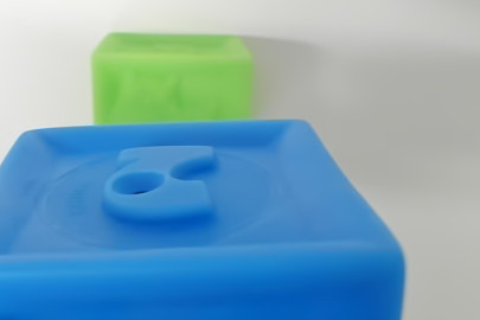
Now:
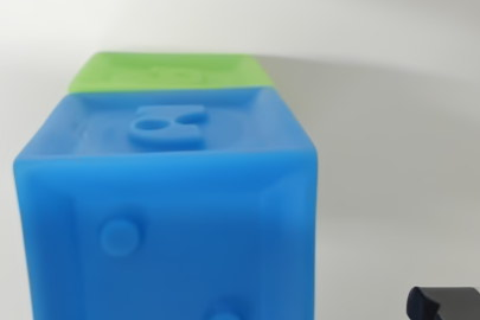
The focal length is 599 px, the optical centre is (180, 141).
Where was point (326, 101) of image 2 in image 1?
[298, 73]
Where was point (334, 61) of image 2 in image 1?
[304, 40]
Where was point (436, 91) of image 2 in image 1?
[387, 65]
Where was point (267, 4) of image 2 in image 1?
out of view
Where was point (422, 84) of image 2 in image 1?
[376, 59]
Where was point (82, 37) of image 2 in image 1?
[97, 21]
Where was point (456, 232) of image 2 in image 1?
[407, 183]
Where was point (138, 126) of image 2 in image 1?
moved
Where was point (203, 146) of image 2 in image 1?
moved
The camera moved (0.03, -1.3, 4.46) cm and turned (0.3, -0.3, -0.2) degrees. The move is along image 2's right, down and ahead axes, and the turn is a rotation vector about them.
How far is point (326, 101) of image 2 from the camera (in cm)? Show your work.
Same point in image 1: (298, 73)
Lens distortion: small
With the camera's turn undone = (298, 73) rotated by (-0.3, 0.3, 0.2) degrees = (301, 77)
Disparity in x = 301 − 326 = -25 px
Pixels from centre = 301 − 180 = 121 px
Depth = (focal length × move right − pixels from centre × move ahead) / disparity = (599 × 0.03 − 121 × 4.46) / (-25) = (17.97 − 539.66) / (-25) = -521.69 / (-25) = 20.9 cm
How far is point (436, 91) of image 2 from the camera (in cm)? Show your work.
Same point in image 1: (387, 65)
Lens distortion: small
With the camera's turn undone = (387, 65) rotated by (-0.3, 0.3, 0.2) degrees = (391, 69)
Disparity in x = 391 − 436 = -45 px
Pixels from centre = 391 − 180 = 211 px
Depth = (focal length × move right − pixels from centre × move ahead) / disparity = (599 × 0.03 − 211 × 4.46) / (-45) = (17.97 − 941.06) / (-45) = -923.09 / (-45) = 20.5 cm
